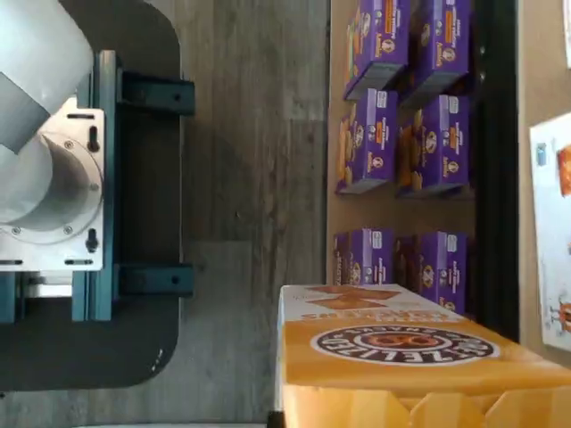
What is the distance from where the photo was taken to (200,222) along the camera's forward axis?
1.046m

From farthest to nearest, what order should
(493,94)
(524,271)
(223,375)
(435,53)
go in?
(223,375) > (435,53) > (493,94) > (524,271)

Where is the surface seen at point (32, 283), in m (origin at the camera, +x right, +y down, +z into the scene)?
(-0.320, 0.073, 0.665)

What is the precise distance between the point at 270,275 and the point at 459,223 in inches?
14.90

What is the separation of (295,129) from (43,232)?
0.594 metres

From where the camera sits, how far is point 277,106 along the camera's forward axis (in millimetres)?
1087

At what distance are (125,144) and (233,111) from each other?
39.1 centimetres

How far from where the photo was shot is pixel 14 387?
0.669 m

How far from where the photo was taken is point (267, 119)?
3.549 feet

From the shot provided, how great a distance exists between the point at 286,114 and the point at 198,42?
0.225m

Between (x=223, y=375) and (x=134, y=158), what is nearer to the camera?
(x=134, y=158)

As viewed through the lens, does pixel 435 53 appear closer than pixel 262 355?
Yes

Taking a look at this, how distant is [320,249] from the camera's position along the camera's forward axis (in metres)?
1.076

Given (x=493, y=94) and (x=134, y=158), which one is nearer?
(x=493, y=94)

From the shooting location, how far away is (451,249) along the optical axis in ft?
2.712

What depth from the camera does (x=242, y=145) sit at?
3.512 feet

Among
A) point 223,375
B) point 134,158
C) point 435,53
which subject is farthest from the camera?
point 223,375

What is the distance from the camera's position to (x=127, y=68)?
28.51 inches

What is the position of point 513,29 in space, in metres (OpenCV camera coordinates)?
(0.156, -0.137, 0.384)

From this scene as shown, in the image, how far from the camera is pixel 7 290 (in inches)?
24.92

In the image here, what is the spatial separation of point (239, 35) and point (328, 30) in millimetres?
180

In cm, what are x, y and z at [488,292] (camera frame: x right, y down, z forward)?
(14.5, 5.1, 40.1)

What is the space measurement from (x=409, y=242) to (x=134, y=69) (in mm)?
526
